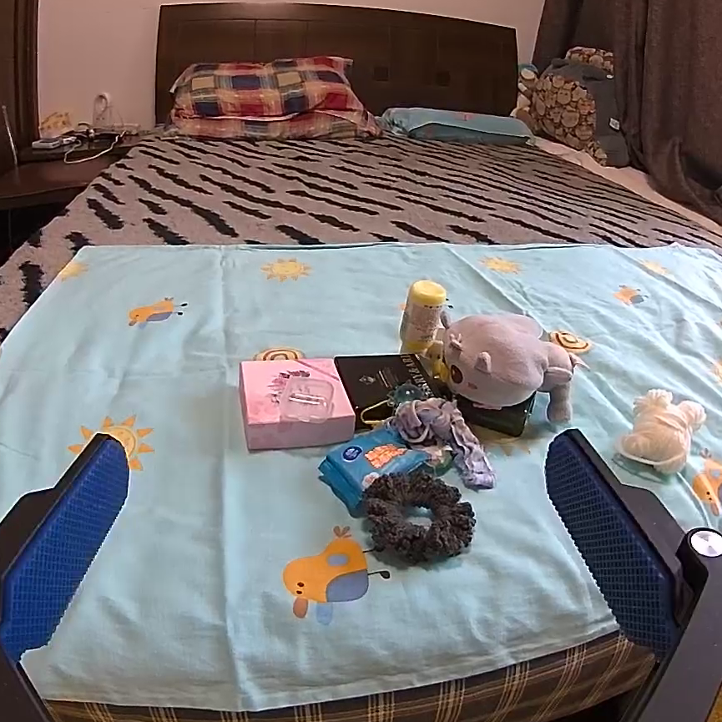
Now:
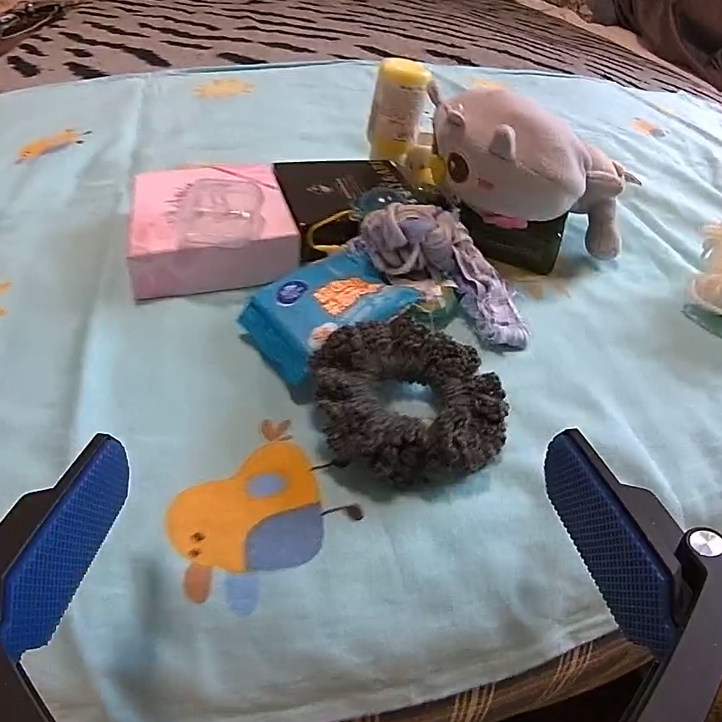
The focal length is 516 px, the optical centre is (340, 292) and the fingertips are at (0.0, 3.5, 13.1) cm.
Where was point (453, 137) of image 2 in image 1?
[454, 355]
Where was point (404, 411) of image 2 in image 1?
[415, 522]
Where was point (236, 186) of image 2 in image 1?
[313, 377]
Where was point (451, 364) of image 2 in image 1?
[443, 497]
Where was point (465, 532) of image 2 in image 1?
[446, 588]
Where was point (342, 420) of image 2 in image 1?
[381, 525]
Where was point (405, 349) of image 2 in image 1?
[417, 488]
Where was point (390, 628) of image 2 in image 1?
[403, 635]
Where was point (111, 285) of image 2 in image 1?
[231, 440]
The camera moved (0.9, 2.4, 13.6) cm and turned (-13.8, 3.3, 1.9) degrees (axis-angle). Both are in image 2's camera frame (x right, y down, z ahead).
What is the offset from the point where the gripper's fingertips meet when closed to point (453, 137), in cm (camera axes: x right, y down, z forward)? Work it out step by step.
Match in image 1: (454, 355)
Lens distortion: too large to triangulate
Depth ≈ 20.7 cm
Right of the camera ≈ 4.8 cm
Down from the camera ≈ -6.6 cm
From the fingertips = (right, down, depth) − fingertips = (4.8, -6.6, 20.7) − (0.0, 3.5, 13.1) = (4.8, -10.1, 7.6) cm
Between the fingers? no
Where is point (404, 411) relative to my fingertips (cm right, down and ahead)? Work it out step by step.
Match in image 1: (415, 522)
Lens distortion: too large to triangulate
Depth ≈ 17.1 cm
Right of the camera = (x − centre x) × depth / focal length = (404 − 340) × 17.1 / 516 = 2.1 cm
Down from the camera = (y − centre y) × depth / focal length = (411 − 292) × 17.1 / 516 = 3.9 cm
From the fingertips = (right, down, depth) − fingertips = (2.1, 3.9, 17.1) − (0.0, 3.5, 13.1) = (2.1, 0.4, 4.0) cm
Between the fingers? no
